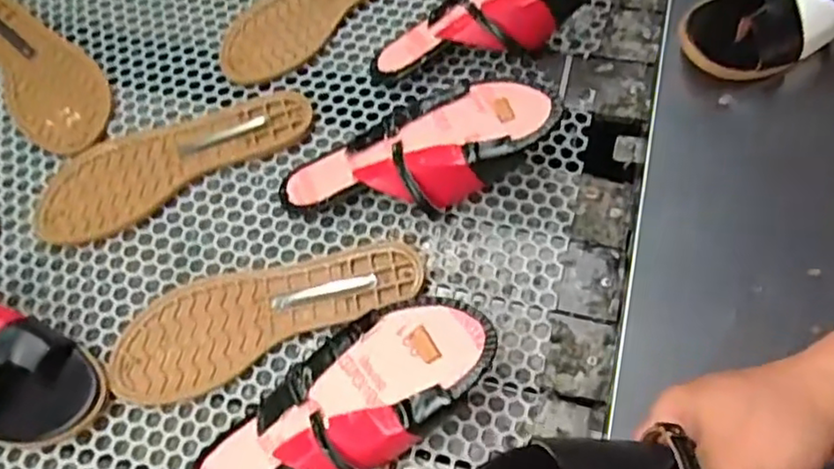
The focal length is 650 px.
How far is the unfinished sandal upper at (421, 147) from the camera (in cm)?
55.8
